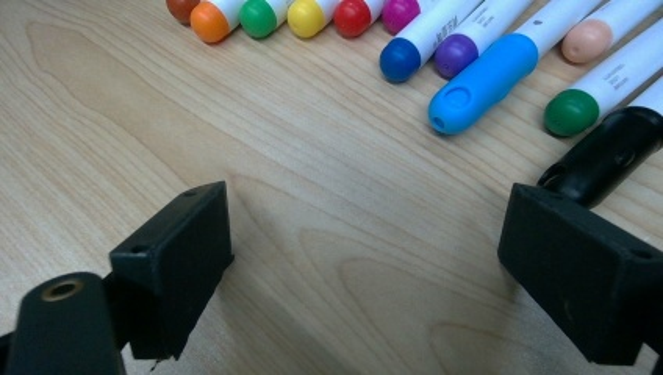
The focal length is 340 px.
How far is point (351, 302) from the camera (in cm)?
9.5
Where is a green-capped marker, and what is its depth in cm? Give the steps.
Pixel: (571, 113)
Edges: (557, 97), (583, 128)
Size in the image = sqrt((583 - 557)^2 + (128 - 97)^2) = 40 px
True size: about 1.3 cm
Distance = focal length * true size / size in the image = 340 * 1.3 / 40 = 11.1 cm
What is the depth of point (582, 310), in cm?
6.5
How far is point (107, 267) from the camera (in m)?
0.100
